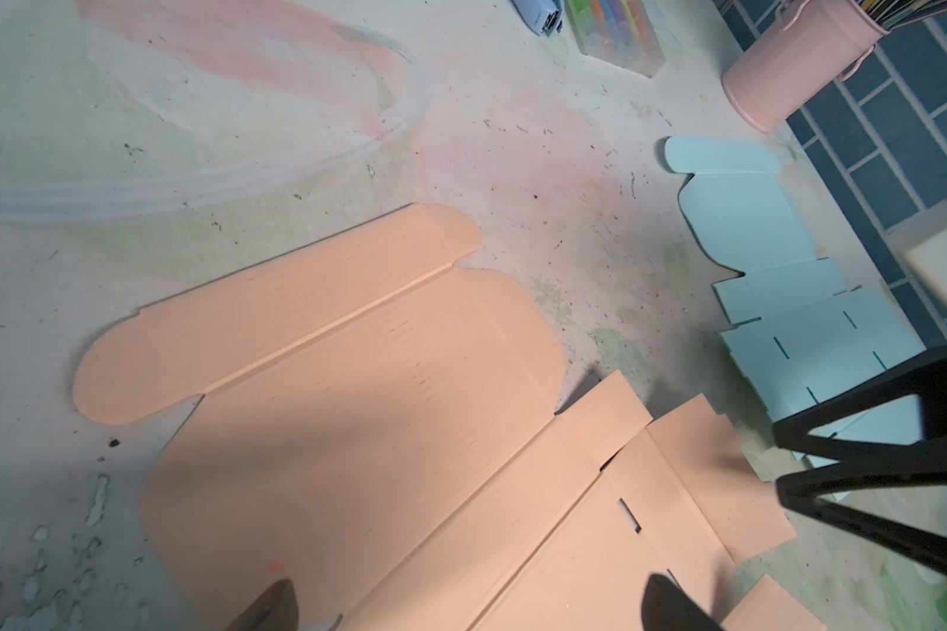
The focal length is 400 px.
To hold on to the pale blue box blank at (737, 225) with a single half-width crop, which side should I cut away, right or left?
left

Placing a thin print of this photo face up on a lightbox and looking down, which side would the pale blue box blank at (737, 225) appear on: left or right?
right

